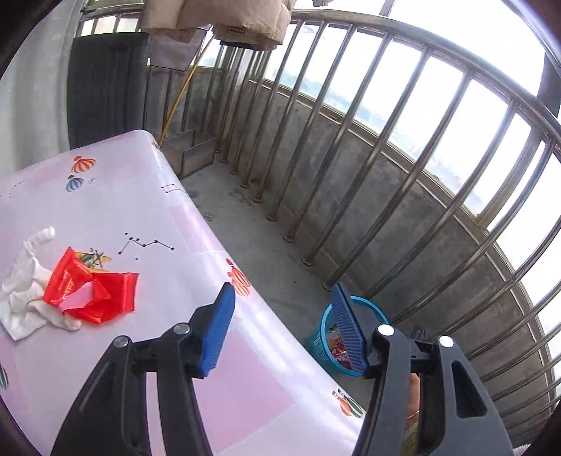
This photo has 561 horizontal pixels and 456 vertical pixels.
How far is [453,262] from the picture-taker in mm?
550

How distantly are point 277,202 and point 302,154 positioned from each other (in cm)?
25.5

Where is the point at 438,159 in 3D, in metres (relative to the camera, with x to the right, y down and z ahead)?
(0.493, -0.239, 0.508)

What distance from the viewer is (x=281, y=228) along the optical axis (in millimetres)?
1058

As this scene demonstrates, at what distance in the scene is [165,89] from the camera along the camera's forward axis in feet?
3.253

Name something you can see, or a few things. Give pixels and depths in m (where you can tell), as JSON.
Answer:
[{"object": "table", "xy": [147, 210], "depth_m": 0.275}, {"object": "white cloth", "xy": [25, 281]}]

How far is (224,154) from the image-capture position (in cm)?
131.3

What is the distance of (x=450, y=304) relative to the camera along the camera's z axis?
57.3 centimetres

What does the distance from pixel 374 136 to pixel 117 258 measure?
30.33 inches

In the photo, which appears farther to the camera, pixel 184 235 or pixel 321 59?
pixel 321 59

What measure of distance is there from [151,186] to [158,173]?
1.80 inches

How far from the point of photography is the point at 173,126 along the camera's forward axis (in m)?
1.222

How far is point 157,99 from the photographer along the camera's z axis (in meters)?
1.013

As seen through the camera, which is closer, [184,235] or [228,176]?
[184,235]

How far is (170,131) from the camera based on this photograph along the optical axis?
123.3 cm

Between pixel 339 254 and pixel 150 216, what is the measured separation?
0.814m

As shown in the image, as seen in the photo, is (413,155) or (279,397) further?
(413,155)

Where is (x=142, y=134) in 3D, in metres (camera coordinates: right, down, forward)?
(-0.358, -0.264, 0.429)
